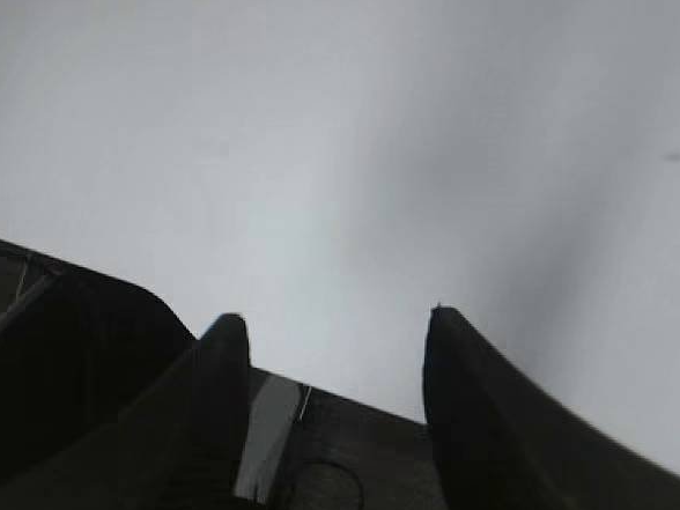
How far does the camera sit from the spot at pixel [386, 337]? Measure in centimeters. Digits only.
31.7
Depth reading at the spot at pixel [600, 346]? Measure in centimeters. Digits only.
30.2
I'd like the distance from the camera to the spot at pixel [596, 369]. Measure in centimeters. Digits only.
30.4
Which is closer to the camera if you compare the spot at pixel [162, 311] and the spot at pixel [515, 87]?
spot at pixel [515, 87]
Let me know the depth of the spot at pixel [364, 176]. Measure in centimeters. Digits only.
30.7
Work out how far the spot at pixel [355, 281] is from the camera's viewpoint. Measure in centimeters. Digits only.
31.5
